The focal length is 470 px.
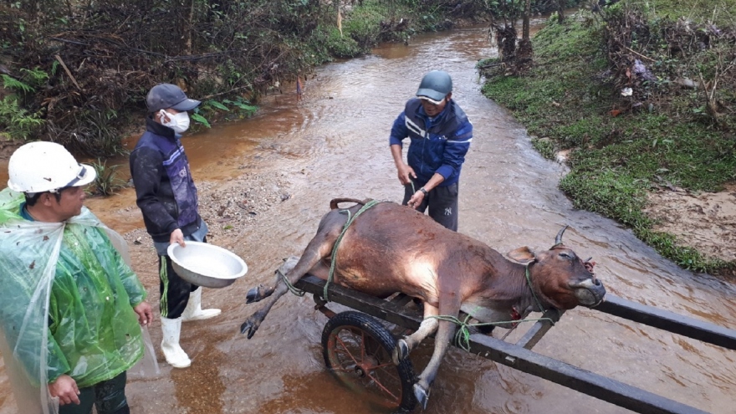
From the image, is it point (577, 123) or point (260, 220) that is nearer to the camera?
point (260, 220)

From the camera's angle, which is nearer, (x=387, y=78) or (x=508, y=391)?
(x=508, y=391)

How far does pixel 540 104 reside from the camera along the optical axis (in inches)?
399

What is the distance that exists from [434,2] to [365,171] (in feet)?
56.7

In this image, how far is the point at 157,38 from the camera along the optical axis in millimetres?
9570

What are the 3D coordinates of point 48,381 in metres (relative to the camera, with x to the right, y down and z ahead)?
(-1.51, 0.83, 2.23)

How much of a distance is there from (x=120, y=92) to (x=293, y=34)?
7068 millimetres

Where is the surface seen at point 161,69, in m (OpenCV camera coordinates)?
(-4.02, -2.67, 9.16)

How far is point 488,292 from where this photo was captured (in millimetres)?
3256

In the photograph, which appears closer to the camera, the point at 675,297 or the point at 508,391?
the point at 508,391

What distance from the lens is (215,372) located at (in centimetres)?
376

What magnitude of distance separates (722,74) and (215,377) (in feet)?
27.0

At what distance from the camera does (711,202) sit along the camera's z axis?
5934 mm

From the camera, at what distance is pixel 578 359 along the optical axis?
392cm

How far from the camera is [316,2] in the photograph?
610 inches

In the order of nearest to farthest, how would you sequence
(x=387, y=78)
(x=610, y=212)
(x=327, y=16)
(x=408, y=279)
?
(x=408, y=279), (x=610, y=212), (x=387, y=78), (x=327, y=16)

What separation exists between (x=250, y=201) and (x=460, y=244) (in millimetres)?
3980

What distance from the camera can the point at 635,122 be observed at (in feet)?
25.9

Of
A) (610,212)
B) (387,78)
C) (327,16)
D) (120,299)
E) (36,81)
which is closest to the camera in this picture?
(120,299)

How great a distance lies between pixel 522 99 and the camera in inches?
424

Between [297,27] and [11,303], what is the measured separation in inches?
543

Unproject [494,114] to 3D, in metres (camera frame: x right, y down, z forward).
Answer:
(2.83, -2.07, 10.53)

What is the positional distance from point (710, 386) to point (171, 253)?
4152 mm
